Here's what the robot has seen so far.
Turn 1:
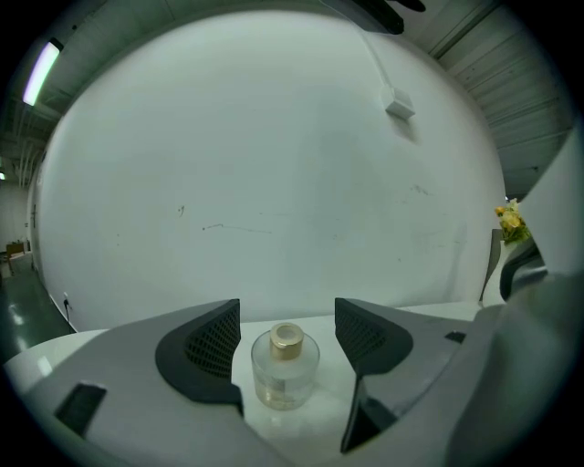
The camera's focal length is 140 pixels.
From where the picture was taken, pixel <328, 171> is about 256 millimetres away.
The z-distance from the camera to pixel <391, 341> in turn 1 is 43 millimetres.
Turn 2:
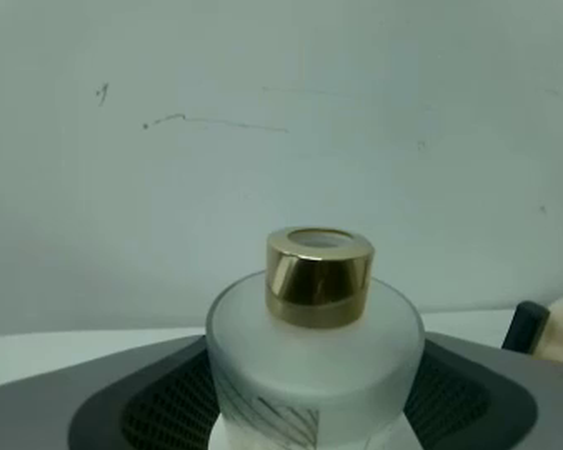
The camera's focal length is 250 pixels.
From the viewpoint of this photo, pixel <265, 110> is 205 millimetres away.
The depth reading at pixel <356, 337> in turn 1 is 64 millimetres.
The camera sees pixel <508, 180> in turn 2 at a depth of 204 millimetres.
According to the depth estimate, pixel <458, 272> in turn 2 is 229 millimetres from the camera.
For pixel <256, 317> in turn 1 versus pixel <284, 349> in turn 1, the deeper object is pixel <256, 317> in turn 1.
